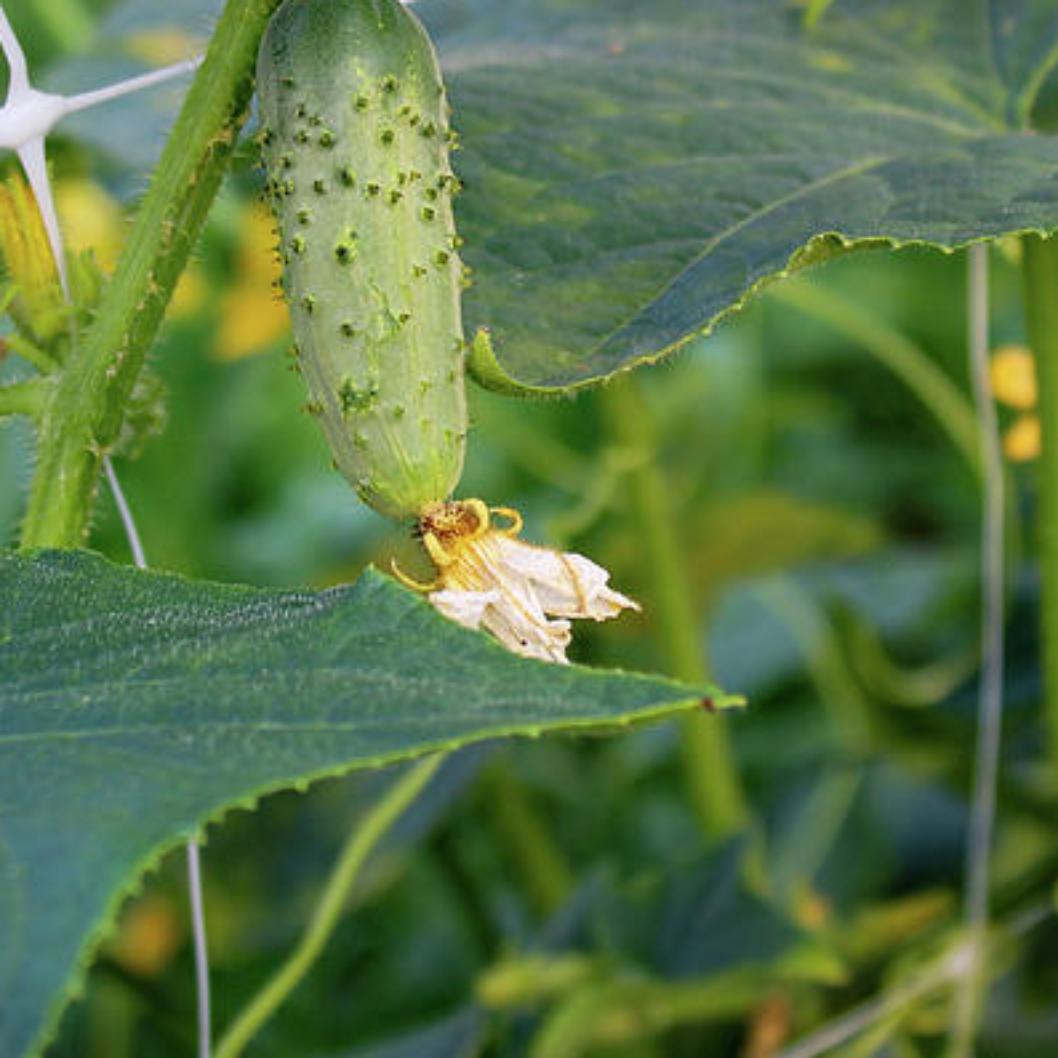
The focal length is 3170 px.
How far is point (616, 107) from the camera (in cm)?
50.4
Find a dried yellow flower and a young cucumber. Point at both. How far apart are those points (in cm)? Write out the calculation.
Dried yellow flower: pixel (510, 579), depth ≈ 42.7 cm
Young cucumber: pixel (366, 235), depth ≈ 41.3 cm
Difference across the image ≈ 4.9 cm
Depth difference = 42.7 - 41.3 = 1.4 cm
Total distance = √(difference across the image² + depth difference²) = √(4.9² + 1.4²) = 5.1 cm
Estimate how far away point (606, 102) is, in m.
0.506
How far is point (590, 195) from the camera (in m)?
0.479
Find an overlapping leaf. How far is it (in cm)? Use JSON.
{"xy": [918, 107], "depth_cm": 52.0}
